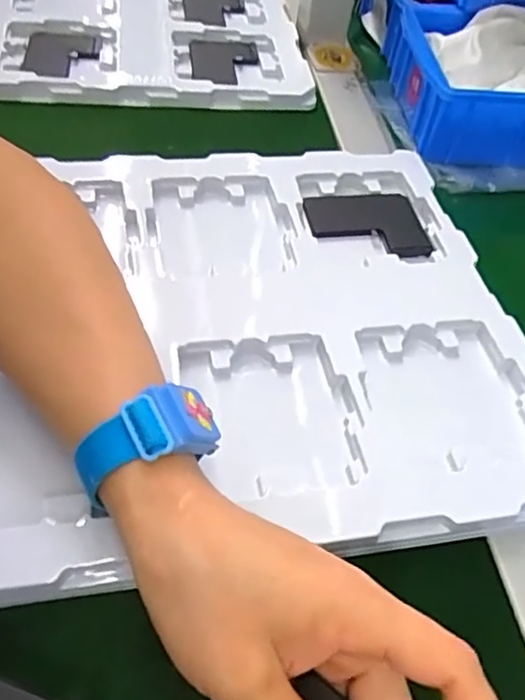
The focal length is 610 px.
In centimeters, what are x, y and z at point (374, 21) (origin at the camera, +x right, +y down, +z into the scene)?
(10.8, -31.9, 60.3)

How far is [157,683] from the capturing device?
0.785 feet

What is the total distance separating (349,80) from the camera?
55.7 centimetres

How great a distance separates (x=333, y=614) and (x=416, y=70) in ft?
1.438

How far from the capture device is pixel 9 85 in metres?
0.457

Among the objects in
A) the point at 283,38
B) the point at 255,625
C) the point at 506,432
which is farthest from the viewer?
the point at 283,38

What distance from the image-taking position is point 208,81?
499 millimetres

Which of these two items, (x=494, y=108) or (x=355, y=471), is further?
(x=494, y=108)

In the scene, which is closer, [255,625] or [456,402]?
[255,625]

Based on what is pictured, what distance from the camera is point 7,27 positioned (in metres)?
0.512

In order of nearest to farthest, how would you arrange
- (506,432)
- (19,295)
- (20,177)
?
1. (19,295)
2. (20,177)
3. (506,432)

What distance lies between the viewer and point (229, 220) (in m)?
0.416

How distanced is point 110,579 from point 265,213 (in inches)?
10.10

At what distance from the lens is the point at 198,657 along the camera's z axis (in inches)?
7.71

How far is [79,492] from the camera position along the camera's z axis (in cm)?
27.4

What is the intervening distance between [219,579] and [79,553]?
0.083 meters

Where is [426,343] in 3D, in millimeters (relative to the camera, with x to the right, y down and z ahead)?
(95, -4, 364)

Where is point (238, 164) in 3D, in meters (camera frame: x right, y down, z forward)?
(-0.018, -0.130, 0.429)

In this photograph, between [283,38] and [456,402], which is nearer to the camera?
[456,402]

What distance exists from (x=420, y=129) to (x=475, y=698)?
418mm

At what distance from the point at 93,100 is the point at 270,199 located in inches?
6.97

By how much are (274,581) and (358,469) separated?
0.113 meters

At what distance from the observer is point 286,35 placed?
22.58 inches
